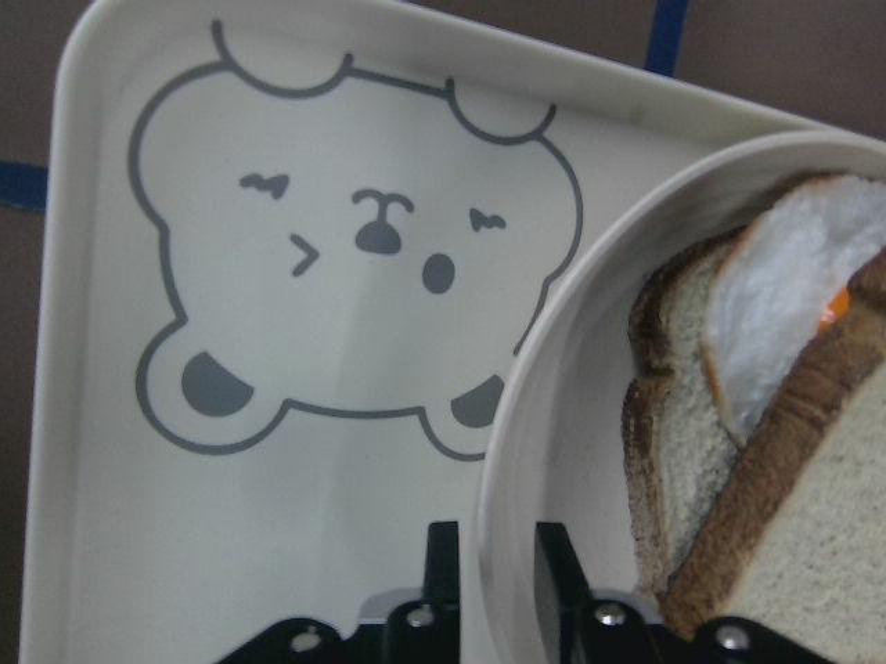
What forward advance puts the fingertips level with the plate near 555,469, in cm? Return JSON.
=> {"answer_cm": 2.7}
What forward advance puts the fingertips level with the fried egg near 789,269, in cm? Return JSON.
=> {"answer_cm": 2.2}
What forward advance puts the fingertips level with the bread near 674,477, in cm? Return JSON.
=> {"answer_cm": 2.2}
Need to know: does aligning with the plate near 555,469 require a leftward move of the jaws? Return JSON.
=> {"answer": false}
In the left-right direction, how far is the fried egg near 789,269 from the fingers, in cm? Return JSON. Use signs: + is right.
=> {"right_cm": 8.0}
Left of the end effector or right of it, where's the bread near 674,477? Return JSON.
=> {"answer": "right"}
